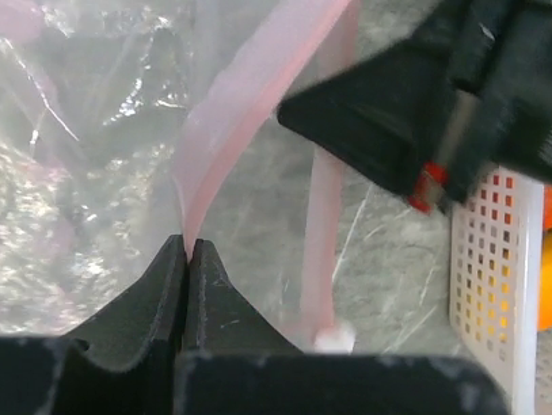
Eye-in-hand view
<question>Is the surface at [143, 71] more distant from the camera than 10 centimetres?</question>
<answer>yes</answer>
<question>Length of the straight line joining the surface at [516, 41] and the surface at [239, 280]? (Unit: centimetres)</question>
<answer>Straight line: 22.0 centimetres.</answer>
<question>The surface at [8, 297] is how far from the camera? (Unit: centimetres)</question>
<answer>About 28.9 centimetres from the camera.</answer>
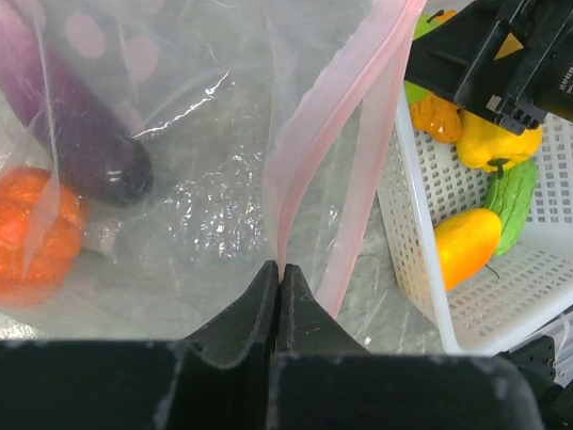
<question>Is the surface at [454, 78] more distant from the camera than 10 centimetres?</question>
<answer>yes</answer>
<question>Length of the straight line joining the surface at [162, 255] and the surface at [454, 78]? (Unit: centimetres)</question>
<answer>Straight line: 25.3 centimetres.</answer>
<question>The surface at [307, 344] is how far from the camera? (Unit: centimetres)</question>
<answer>About 7.8 centimetres from the camera.</answer>
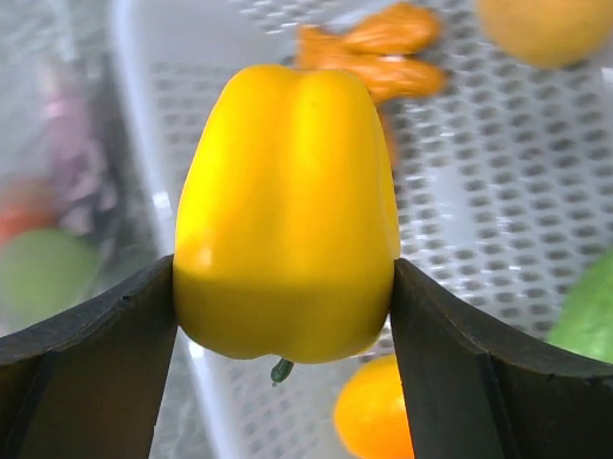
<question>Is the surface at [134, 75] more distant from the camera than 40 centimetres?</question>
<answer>no</answer>
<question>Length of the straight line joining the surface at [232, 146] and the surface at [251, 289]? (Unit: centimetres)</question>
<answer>Straight line: 3.8 centimetres.</answer>
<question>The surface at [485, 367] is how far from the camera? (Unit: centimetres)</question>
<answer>About 7.0 centimetres from the camera.</answer>
